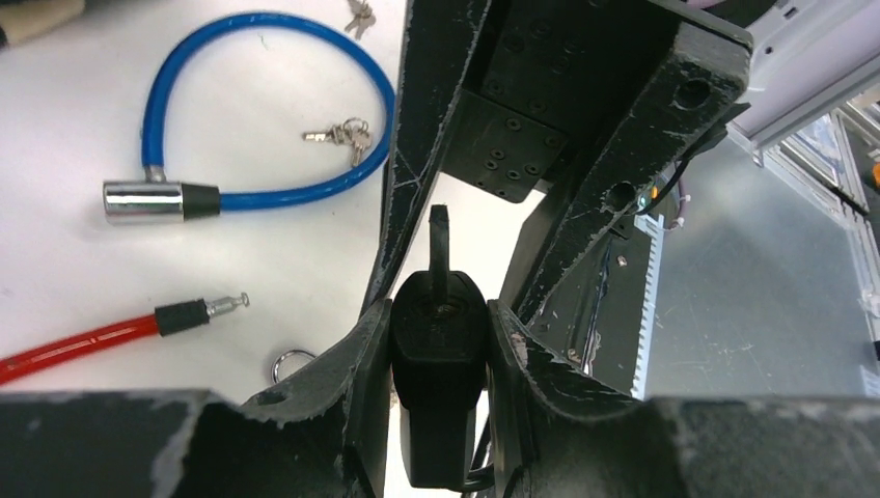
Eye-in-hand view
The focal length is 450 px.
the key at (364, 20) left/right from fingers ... left: 78 mm
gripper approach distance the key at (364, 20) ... 383 mm
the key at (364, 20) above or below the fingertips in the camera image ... above
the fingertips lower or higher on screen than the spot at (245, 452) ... higher
